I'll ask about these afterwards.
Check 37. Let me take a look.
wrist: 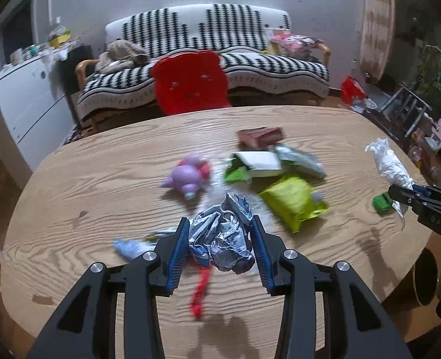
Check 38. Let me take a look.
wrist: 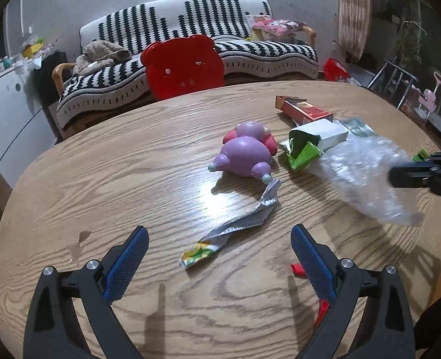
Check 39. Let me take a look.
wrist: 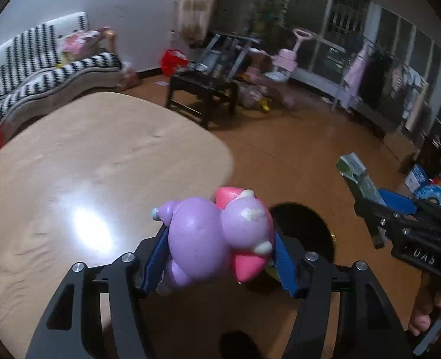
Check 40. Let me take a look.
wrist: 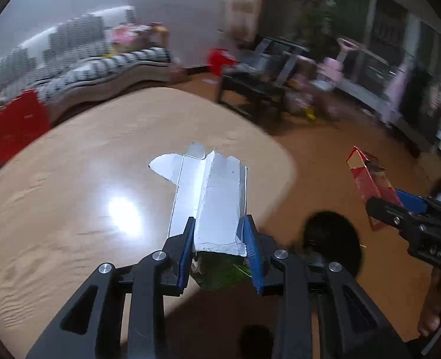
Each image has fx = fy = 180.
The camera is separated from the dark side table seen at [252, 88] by 104.4 centimeters.
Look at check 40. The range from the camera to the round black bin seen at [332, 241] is 49.8 centimeters.
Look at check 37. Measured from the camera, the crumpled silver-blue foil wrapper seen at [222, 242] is 10.7 centimeters away.
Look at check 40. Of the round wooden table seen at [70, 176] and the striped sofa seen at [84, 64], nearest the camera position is the round wooden table.
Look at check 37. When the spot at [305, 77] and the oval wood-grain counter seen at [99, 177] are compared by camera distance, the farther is the spot at [305, 77].
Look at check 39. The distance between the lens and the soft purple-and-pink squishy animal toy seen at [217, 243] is 8.6 centimeters.
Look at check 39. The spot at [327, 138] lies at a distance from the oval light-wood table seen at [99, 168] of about 167.7 centimeters.
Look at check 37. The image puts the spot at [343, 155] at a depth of 33.8 centimeters.
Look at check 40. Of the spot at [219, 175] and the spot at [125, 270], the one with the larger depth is the spot at [219, 175].
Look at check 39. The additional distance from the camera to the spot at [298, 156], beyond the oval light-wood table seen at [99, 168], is 88.4 centimeters.
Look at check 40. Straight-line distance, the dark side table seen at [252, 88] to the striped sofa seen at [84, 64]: 123.3 centimeters.
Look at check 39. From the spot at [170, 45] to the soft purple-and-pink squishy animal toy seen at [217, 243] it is 244.0 centimeters.
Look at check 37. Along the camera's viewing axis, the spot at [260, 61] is 86.7 centimeters out.
